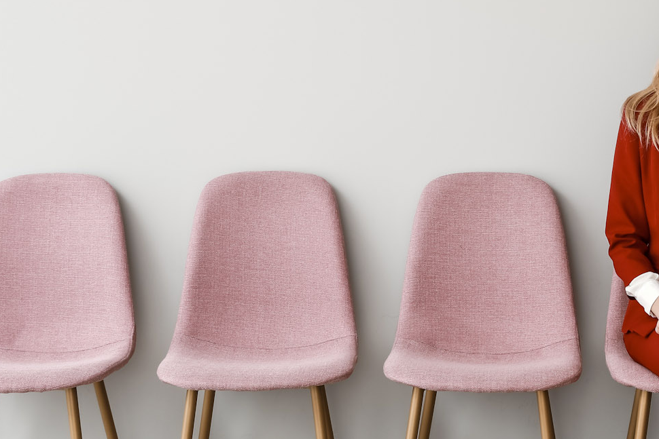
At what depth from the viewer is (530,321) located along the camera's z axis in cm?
226

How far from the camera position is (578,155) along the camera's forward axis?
2.29 metres

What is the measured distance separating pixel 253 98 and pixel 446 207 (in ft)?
1.90

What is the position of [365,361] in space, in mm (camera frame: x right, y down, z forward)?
(101, 376, 2429)

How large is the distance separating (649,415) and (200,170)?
133 cm

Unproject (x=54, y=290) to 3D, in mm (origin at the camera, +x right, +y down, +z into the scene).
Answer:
(-706, 179, 2450)

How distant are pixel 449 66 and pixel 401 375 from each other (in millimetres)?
808

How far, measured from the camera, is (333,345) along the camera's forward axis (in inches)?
89.9

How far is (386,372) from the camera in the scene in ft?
6.66

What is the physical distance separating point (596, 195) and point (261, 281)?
0.89 meters

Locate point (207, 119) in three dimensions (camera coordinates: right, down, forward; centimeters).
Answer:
(-31, -26, 240)

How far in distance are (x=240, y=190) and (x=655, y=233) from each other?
1.05 metres

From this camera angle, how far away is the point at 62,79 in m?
2.43

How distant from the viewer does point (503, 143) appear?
7.59 feet

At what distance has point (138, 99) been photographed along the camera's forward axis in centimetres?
242

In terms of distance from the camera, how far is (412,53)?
7.59 ft

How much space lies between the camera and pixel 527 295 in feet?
7.46

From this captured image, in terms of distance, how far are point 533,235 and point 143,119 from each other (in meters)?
1.06
